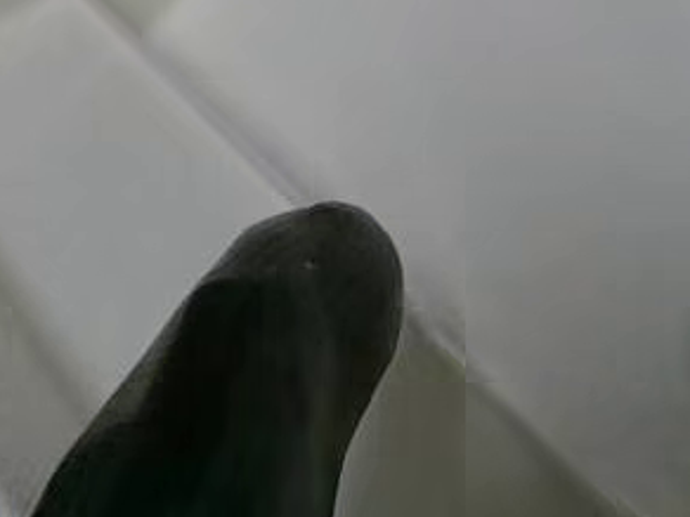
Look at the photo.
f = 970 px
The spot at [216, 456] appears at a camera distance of 6.6 cm.
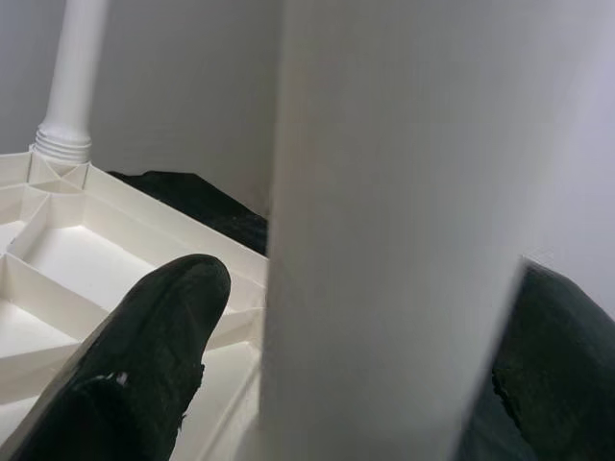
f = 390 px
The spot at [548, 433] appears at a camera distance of 7.0 cm.
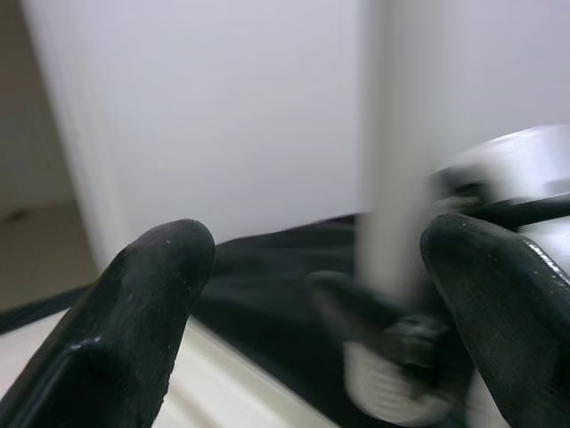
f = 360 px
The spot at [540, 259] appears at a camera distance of 6.8 cm.
